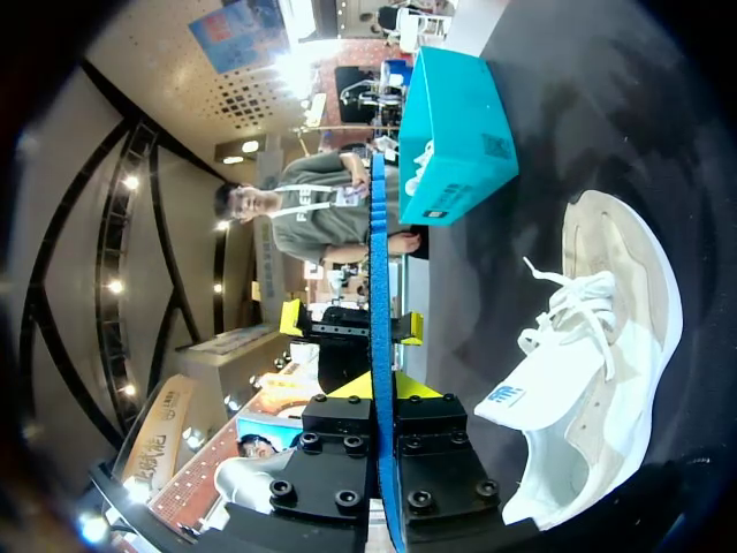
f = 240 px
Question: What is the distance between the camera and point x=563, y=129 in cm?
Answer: 19

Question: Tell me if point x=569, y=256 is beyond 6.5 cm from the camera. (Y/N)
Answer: Y

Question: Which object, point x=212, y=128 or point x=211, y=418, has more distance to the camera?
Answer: point x=212, y=128

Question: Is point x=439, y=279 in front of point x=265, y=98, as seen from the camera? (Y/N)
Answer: Y

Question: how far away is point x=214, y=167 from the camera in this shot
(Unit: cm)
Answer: 497

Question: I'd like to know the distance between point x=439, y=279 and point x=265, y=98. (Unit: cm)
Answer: 629

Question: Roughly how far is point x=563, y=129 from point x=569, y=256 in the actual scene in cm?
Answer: 18

